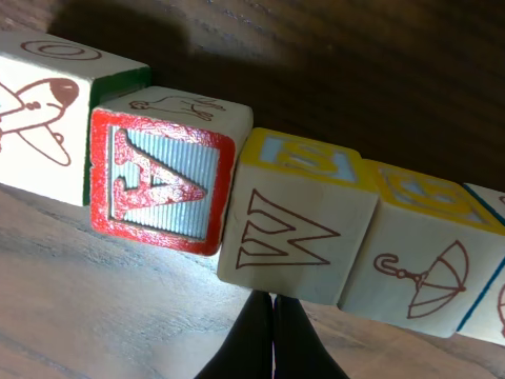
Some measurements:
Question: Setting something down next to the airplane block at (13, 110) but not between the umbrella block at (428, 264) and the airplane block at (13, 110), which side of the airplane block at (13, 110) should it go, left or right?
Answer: left

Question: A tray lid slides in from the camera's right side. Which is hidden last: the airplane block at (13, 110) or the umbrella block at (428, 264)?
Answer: the airplane block

